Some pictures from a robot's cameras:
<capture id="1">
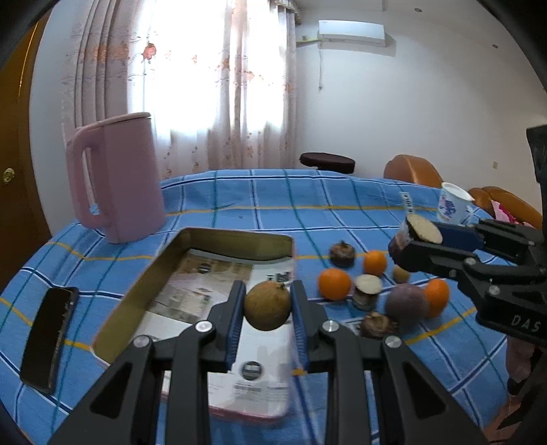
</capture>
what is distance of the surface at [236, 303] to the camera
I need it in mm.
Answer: Approximately 96 mm.
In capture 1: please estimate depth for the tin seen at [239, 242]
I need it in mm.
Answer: Approximately 262 mm.
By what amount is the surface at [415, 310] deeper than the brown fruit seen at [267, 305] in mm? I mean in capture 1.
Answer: Approximately 56 mm.
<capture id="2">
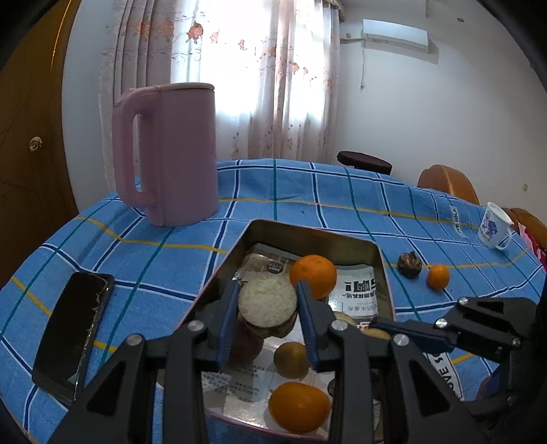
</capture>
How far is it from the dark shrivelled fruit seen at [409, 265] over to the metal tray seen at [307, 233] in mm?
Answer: Approximately 148 mm.
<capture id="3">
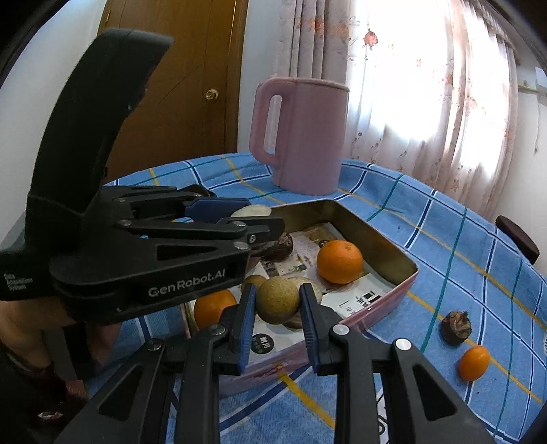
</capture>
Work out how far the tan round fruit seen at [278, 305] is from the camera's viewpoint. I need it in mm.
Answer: Approximately 106 mm.
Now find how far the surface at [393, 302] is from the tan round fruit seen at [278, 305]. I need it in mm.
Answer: Approximately 112 mm.
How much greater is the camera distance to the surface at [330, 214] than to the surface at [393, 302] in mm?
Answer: Approximately 115 mm.
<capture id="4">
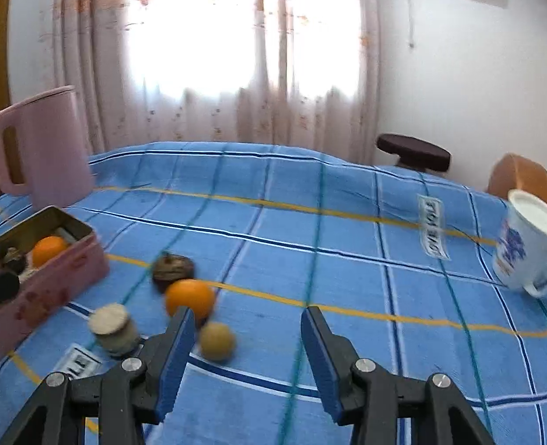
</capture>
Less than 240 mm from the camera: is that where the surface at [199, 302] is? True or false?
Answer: True.
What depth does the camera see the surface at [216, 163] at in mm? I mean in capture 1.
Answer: Approximately 1377 mm.
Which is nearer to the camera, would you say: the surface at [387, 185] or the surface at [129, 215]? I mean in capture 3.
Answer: The surface at [129, 215].
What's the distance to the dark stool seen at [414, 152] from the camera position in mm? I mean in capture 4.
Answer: Approximately 1680 mm.
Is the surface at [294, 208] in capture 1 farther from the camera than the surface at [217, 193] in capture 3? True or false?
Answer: True.
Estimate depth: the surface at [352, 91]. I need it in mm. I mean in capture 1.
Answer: Approximately 1922 mm.
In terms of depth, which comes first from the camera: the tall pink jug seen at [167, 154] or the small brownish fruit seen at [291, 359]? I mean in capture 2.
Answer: The small brownish fruit.
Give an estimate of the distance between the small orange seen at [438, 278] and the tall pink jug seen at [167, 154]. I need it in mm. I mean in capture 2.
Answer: Approximately 398 mm.
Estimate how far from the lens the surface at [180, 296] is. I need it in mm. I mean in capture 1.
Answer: Approximately 215 mm.
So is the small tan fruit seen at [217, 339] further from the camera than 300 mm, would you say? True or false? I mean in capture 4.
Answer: False.
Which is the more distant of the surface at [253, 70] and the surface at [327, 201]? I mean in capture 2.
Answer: The surface at [253, 70].
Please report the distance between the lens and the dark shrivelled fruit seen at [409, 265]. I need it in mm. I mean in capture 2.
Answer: Approximately 228 mm.
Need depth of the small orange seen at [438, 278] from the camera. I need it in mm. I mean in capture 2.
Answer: Approximately 199 mm.
